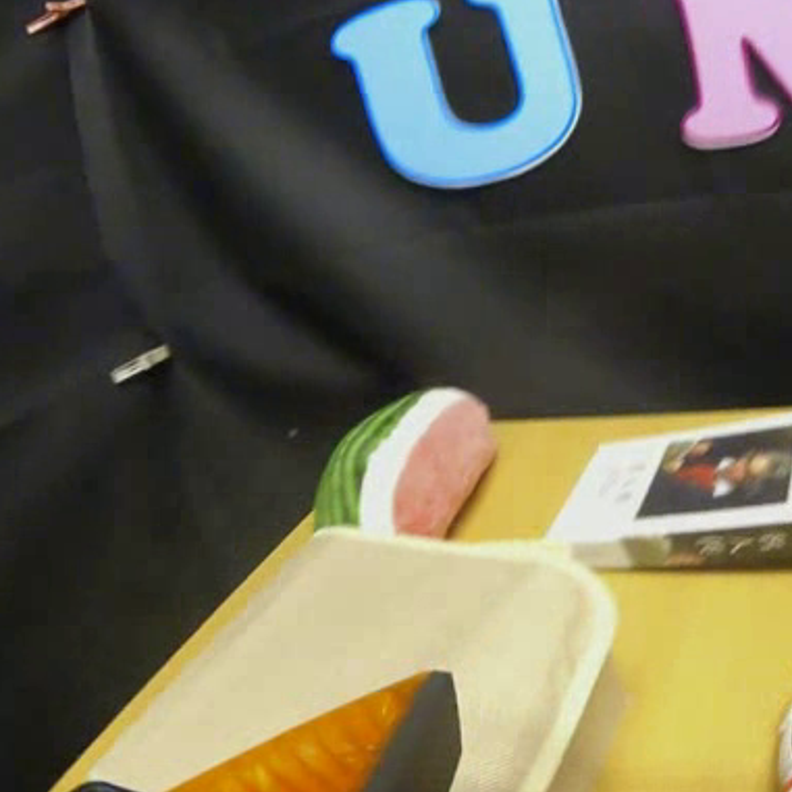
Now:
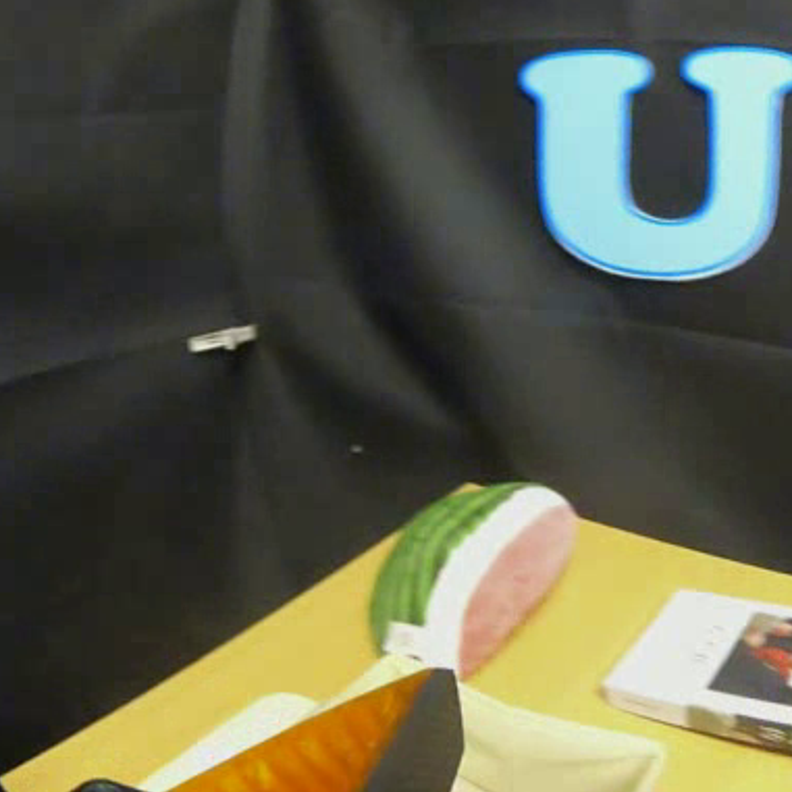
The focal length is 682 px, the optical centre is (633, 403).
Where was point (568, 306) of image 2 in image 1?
[432, 230]
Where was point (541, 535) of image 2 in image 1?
[452, 425]
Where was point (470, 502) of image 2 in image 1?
[381, 415]
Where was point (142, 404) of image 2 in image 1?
[83, 443]
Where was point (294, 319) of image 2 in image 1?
[196, 325]
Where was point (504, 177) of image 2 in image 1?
[341, 136]
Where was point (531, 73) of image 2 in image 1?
[339, 40]
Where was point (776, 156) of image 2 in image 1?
[567, 42]
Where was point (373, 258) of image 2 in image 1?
[248, 244]
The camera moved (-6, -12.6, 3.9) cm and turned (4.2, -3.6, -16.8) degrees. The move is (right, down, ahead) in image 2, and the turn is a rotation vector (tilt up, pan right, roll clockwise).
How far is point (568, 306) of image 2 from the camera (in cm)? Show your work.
Same point in image 1: (432, 230)
Lens distortion: too large to triangulate
Depth ~ 89.9 cm
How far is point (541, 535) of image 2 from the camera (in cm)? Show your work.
Same point in image 1: (452, 425)
Lens distortion: too large to triangulate
Depth ~ 69.3 cm
